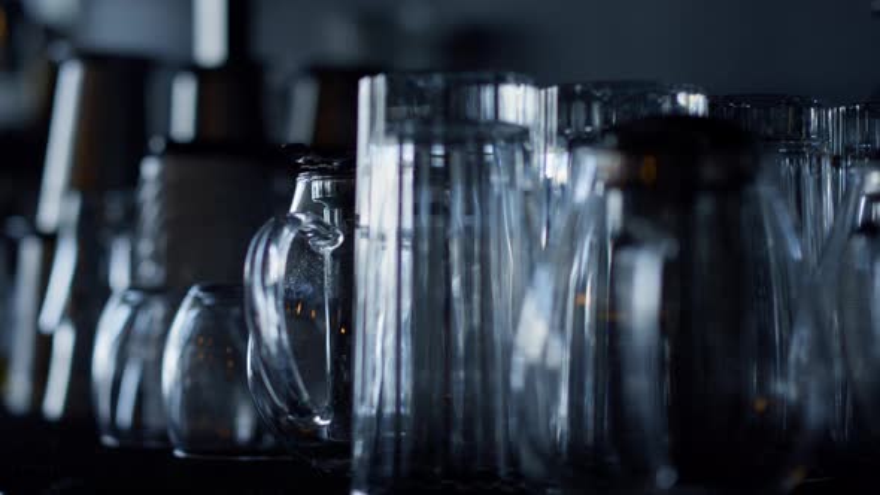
* **the short glass near column 212, row 379 len:** 8.0 centimeters.
